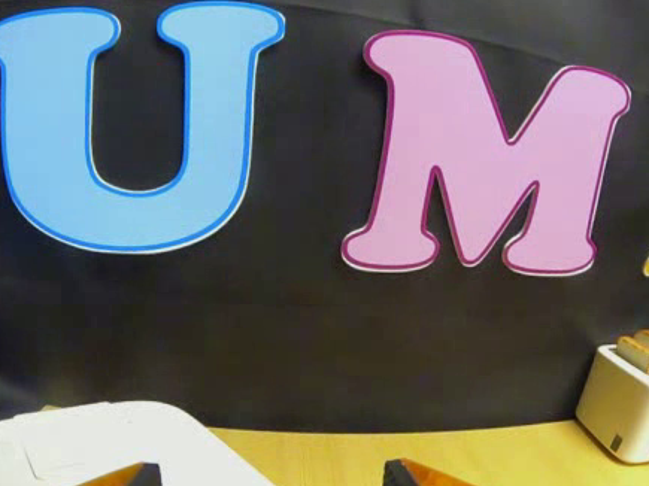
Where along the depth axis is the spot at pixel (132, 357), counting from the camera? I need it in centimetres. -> 57.7 centimetres
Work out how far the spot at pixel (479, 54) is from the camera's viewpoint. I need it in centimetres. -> 47.6 centimetres
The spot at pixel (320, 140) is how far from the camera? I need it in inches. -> 19.5 inches
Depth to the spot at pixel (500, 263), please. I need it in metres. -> 0.576 metres
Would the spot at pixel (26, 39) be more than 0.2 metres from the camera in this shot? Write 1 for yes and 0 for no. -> 1
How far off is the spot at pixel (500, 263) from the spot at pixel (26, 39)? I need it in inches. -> 25.1 inches
